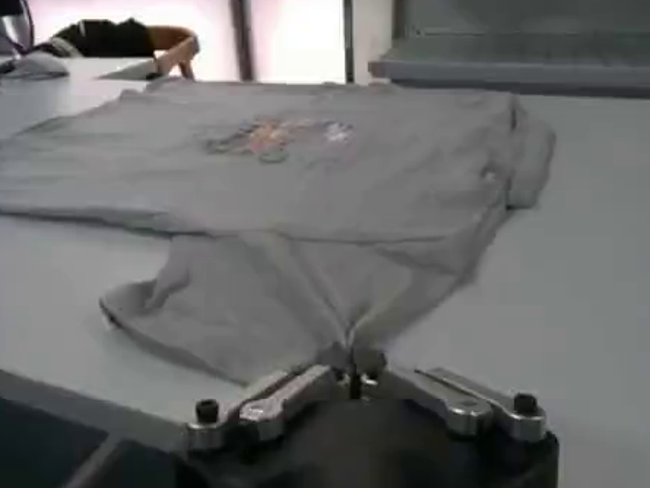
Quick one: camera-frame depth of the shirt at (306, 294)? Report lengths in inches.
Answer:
10.5 inches
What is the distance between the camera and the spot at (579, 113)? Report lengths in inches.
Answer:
21.9 inches
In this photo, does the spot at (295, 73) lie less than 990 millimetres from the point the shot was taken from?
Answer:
No
